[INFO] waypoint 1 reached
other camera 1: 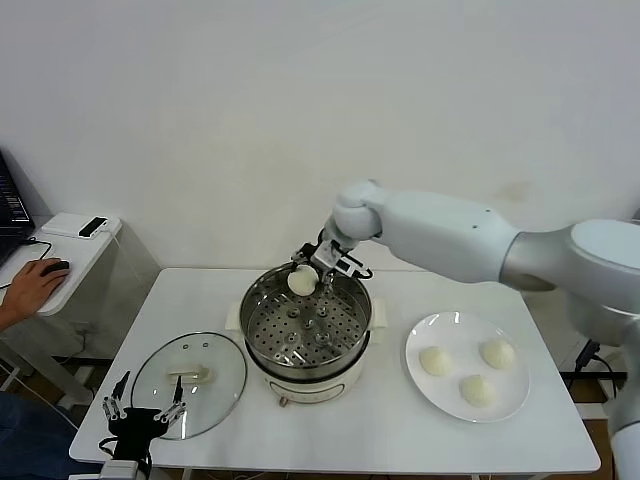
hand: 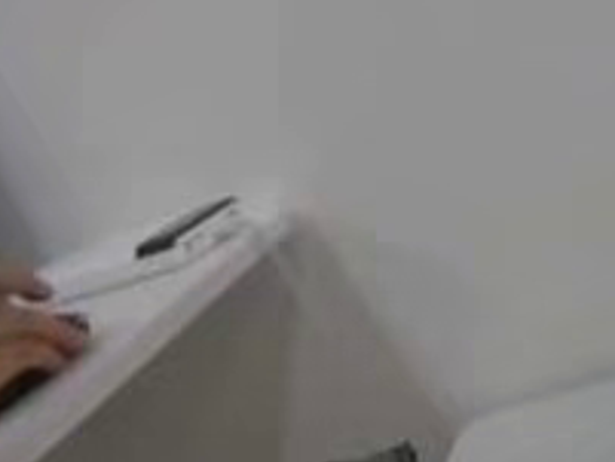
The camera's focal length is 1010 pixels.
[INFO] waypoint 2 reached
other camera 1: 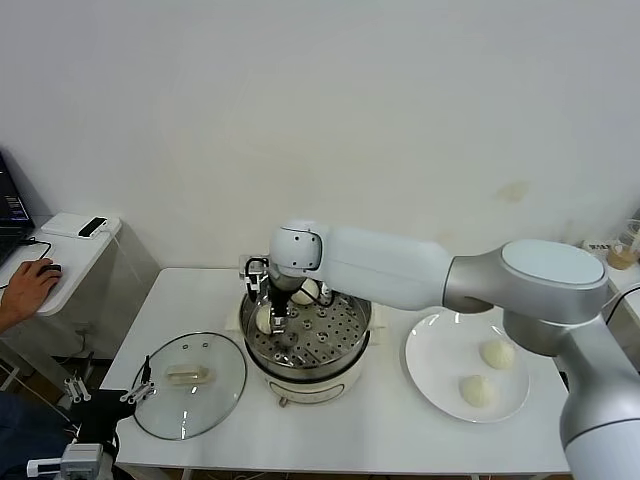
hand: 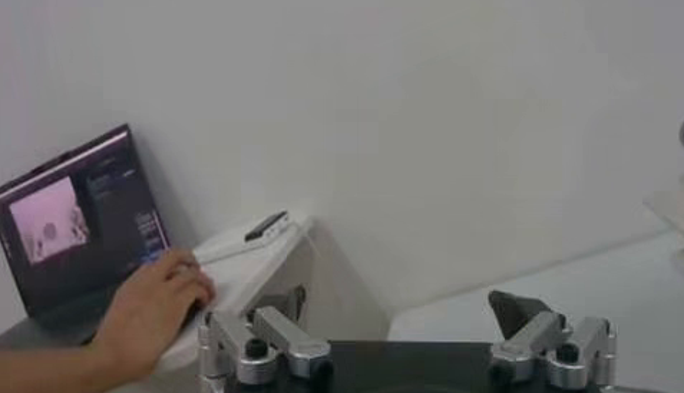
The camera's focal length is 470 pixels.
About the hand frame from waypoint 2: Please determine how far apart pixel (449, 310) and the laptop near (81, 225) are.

24.8 inches

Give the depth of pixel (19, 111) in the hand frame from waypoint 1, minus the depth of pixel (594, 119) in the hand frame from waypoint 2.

9.1 inches

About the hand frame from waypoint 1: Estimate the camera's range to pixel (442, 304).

30.0 inches

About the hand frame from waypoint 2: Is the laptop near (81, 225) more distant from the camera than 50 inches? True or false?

False

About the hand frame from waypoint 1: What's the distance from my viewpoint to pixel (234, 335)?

32.9 inches

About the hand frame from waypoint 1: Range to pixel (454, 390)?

30.9 inches

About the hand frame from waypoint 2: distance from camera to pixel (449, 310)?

27.4 inches

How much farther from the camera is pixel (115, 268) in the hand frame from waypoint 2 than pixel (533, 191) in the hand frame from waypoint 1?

4.9 inches

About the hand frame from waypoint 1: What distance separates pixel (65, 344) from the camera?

23.3 inches

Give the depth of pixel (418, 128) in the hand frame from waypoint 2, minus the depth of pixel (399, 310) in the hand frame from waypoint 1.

-4.3 inches

